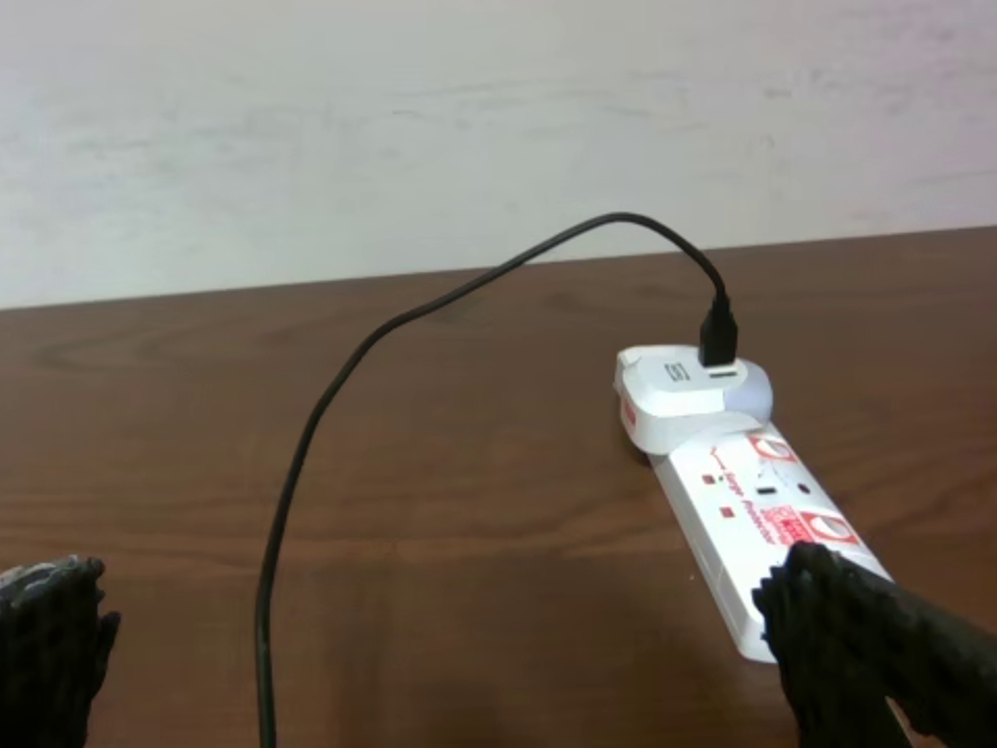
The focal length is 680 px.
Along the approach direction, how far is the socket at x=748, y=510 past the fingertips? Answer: 17.2 cm
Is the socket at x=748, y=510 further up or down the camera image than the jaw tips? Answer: Up
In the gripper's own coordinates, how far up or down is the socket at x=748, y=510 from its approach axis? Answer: 10.7 cm down
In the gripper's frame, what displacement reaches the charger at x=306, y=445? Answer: 7.1 cm left, 14.2 cm down, 28.4 cm forward
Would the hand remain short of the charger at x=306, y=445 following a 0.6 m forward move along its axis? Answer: No
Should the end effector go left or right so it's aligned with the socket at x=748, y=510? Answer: Right
